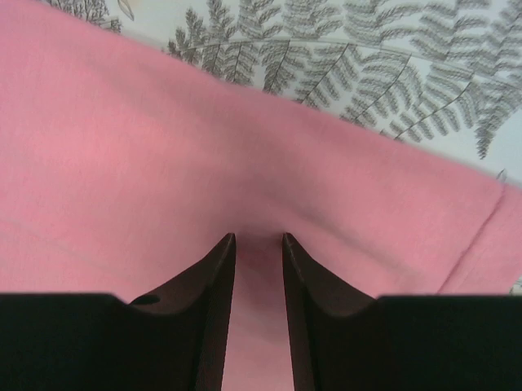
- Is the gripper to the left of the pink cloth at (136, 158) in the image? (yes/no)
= no
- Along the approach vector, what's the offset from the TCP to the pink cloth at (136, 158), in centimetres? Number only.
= 2.8
